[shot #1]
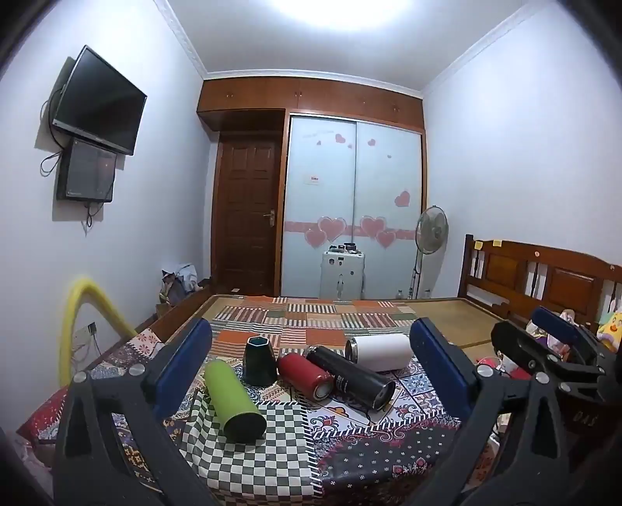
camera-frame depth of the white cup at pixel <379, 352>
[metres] I'd estimate 0.44 m.
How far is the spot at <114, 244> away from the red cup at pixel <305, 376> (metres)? My estimate is 1.45 m.
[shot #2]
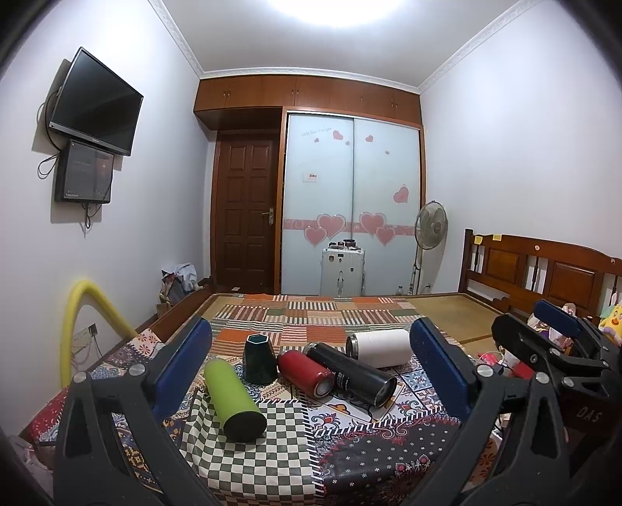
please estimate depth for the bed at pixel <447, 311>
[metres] Close to 1.27 m.
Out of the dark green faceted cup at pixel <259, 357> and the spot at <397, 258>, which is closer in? I'd say the dark green faceted cup at pixel <259, 357>.
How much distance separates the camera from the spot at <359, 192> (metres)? I'd estimate 2.32 m.
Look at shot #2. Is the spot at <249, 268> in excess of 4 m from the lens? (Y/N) N.
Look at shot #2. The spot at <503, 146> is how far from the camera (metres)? I'd say 1.11 m.
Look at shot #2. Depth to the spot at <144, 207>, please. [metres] That's 1.47 m.
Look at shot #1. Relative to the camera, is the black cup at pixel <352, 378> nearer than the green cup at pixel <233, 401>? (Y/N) N.
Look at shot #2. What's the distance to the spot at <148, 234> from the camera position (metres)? Close to 1.57 m.
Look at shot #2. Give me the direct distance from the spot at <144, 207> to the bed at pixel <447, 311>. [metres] It comes to 2.23 m.
